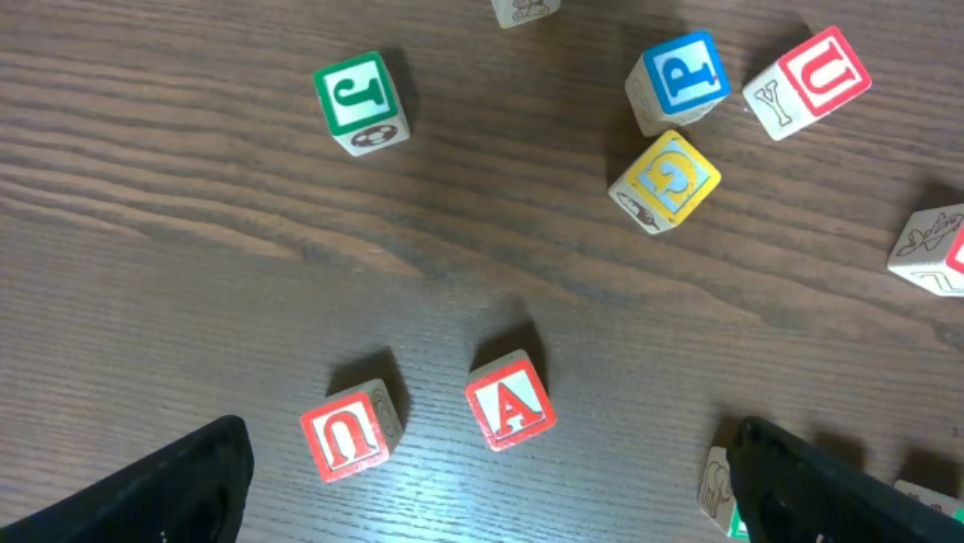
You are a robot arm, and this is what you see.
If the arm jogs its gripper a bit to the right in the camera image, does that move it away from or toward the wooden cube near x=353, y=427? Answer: away from
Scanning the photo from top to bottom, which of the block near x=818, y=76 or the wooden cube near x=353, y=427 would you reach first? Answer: the block
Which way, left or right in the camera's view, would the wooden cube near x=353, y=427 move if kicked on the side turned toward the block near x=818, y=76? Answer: left
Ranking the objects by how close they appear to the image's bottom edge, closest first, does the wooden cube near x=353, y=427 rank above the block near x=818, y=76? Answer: yes
